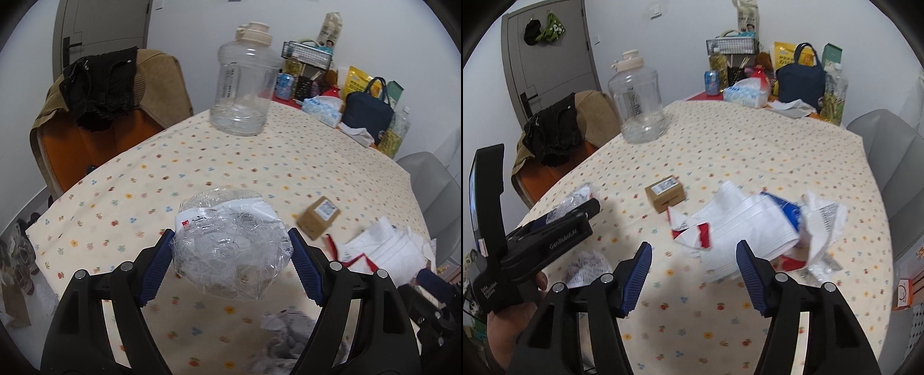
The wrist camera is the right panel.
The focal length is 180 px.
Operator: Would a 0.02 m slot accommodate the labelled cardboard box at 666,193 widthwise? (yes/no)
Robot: No.
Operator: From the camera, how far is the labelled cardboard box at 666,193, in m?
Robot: Close to 0.23 m.
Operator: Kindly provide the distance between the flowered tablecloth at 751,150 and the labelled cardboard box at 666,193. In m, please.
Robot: It comes to 0.20 m.
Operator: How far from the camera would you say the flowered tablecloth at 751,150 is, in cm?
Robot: It's 33 cm away.
